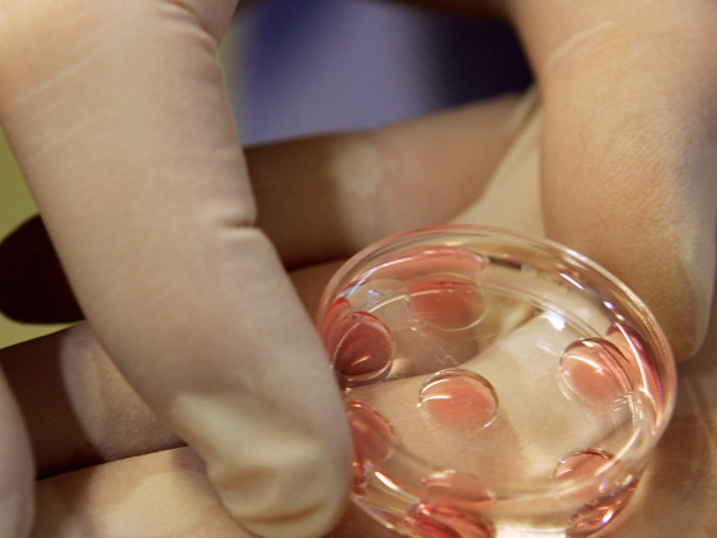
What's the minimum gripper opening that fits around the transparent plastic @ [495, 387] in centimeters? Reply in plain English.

It's about 3.4 centimetres across.

